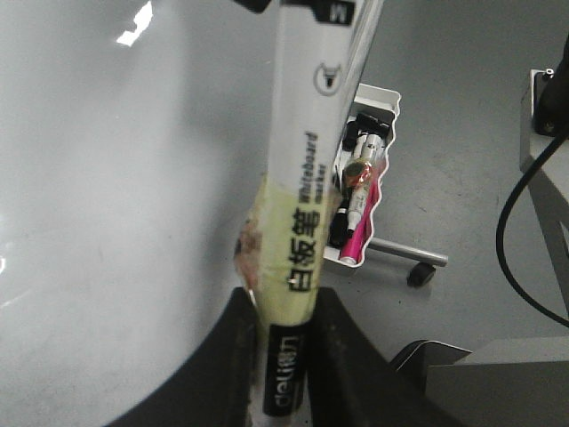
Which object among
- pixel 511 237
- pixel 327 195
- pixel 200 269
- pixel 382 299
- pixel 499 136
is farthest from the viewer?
pixel 499 136

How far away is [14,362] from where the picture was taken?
0.446 ft

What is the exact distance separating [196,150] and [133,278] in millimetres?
62

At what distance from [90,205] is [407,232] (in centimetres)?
107.6

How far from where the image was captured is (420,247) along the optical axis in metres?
1.135

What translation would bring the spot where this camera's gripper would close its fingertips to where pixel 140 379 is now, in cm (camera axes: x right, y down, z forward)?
(-5.4, 3.5, 4.8)

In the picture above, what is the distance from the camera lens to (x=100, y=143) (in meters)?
0.164

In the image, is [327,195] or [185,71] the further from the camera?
[185,71]

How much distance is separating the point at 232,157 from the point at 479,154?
48.45 inches

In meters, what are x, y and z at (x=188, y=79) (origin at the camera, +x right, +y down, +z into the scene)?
(-0.044, -0.052, 0.199)

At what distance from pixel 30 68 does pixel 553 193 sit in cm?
35.7

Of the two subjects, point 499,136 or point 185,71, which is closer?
point 185,71

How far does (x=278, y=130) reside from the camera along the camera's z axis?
0.084 metres

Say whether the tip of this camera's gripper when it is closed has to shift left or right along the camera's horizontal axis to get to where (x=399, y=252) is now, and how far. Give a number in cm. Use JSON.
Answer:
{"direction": "right", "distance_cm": 29.1}

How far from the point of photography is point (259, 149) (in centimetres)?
22.6

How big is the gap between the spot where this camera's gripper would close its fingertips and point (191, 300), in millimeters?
79

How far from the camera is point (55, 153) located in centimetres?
15.2

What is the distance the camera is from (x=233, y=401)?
0.219 ft

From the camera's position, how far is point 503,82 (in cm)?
140.7

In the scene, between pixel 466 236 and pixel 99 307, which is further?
pixel 466 236

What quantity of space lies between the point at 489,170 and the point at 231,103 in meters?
1.209

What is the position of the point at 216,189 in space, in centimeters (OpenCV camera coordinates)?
(-3.1, -0.3, 20.1)

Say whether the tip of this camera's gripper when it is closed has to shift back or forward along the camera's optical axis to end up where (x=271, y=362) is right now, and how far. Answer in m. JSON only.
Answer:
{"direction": "back", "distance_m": 0.021}

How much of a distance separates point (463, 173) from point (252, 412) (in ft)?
4.151

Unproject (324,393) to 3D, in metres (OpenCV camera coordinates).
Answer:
(0.008, 0.039, 0.087)

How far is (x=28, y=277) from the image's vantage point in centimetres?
14.2

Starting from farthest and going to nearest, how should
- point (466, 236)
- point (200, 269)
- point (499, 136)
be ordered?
1. point (499, 136)
2. point (466, 236)
3. point (200, 269)
